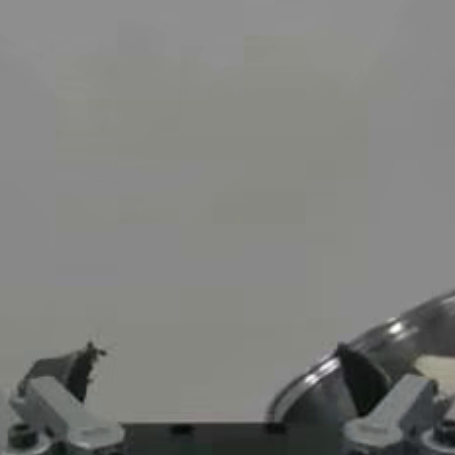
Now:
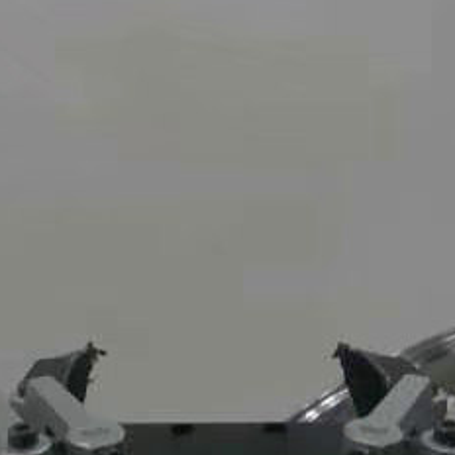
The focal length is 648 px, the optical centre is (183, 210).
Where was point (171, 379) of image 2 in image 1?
[172, 352]
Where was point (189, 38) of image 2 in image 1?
[181, 10]
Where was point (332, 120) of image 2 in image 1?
[327, 90]
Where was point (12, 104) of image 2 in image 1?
[5, 82]
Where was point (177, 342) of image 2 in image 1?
[177, 315]
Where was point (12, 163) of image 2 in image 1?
[7, 141]
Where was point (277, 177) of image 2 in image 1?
[273, 149]
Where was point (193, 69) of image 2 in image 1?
[186, 42]
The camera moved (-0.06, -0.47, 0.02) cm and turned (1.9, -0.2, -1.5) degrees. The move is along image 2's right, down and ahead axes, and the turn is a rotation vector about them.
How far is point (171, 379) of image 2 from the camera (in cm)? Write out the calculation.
Match in image 1: (172, 352)
Lens distortion: small
Corrected for the turn = (172, 352) rotated by (-1.9, 0.2, 1.5) degrees = (170, 374)
Shift in y = 374 - 379 = -5 px, too small to triangulate
Depth by eye ≈ 70.6 cm
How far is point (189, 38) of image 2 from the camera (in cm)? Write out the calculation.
Match in image 1: (181, 10)
Lens distortion: small
Corrected for the turn = (181, 10) rotated by (-1.9, 0.2, 1.5) degrees = (188, 33)
Shift in y = 33 - 38 = -5 px, too small to triangulate
Depth by eye ≈ 77.7 cm
